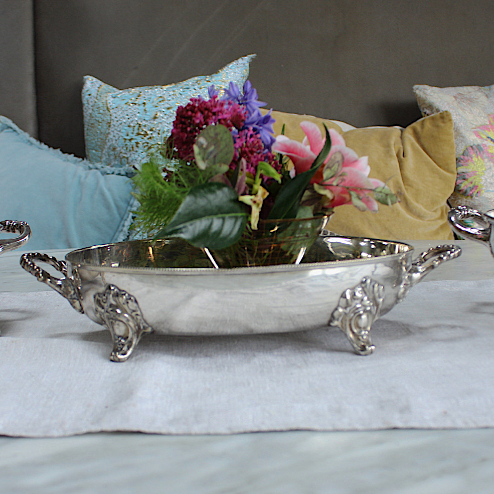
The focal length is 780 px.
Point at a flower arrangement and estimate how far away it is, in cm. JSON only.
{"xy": [245, 177], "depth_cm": 64.8}
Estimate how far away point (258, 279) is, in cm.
63.8
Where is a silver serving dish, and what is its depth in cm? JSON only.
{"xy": [237, 292], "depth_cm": 63.9}
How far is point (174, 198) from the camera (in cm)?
67.5
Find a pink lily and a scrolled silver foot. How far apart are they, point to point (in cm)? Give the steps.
Pink lily: at (340, 160), depth ≈ 65.5 cm
Scrolled silver foot: at (121, 321), depth ≈ 66.8 cm
Gap across the image ≈ 23.1 cm
Depth gap = 66.8 - 65.5 = 1.3 cm
Straight-line distance = √(gap across the image² + depth gap²) = √(23.1² + 1.3²) = 23.1 cm
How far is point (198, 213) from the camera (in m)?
0.600
